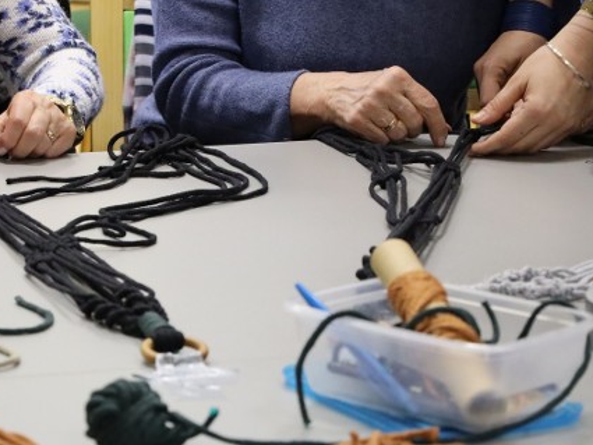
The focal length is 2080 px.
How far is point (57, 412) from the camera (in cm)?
142.1
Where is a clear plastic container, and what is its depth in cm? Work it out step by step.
Location: (443, 361)
Endpoints: (300, 345), (579, 364)
Span in the image = √((579 − 300)² + (364 − 345)²) = 280 px
Physical span ≈ 18.5 cm
Depth = focal length × physical span ÷ span in the image = 2080 × 18.5 ÷ 280 = 137.4 cm
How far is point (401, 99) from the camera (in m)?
2.341
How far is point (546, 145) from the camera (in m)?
2.350
